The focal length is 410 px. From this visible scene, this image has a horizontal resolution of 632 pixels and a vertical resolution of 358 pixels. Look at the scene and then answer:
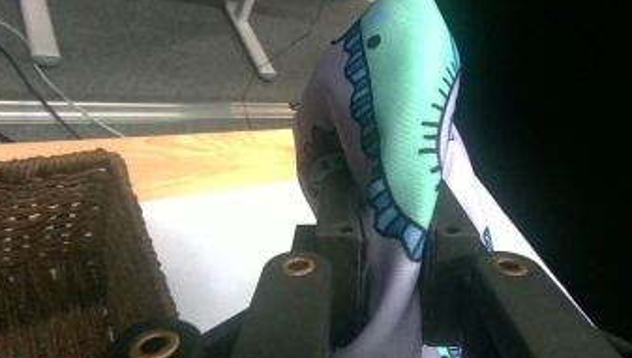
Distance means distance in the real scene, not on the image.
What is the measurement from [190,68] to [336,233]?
158.3 cm

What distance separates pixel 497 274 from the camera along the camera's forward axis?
0.222ft

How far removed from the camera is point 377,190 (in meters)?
0.082

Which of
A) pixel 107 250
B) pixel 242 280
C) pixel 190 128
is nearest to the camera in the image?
pixel 107 250

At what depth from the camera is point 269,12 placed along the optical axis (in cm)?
208.2

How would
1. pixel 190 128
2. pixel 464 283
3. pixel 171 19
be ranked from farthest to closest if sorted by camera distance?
pixel 171 19 > pixel 190 128 > pixel 464 283

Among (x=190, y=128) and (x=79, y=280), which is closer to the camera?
(x=79, y=280)

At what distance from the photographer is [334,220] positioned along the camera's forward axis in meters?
0.083

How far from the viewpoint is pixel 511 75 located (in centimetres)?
106.5

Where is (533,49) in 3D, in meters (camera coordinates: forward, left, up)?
(1.011, -0.556, 0.331)

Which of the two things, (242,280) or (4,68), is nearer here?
(242,280)

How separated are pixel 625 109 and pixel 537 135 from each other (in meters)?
0.197

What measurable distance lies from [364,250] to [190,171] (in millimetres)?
403

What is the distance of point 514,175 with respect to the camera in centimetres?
105.1

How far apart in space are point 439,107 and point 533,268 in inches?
1.41

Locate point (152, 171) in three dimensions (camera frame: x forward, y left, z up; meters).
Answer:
(0.435, 0.169, 0.008)

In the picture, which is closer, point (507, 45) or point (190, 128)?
point (507, 45)

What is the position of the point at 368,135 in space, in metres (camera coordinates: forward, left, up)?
(0.086, -0.011, 0.009)

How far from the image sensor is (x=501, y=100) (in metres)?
1.088

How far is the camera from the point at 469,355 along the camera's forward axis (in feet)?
0.239

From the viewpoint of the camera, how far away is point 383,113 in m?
0.084

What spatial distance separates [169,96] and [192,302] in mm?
1187
